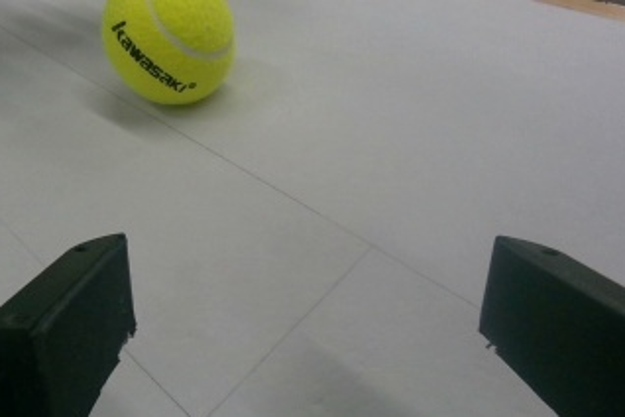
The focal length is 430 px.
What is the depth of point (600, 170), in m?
0.20
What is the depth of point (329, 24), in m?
0.31
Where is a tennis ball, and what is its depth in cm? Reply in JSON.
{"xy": [168, 36], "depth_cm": 19.5}
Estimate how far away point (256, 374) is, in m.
0.14
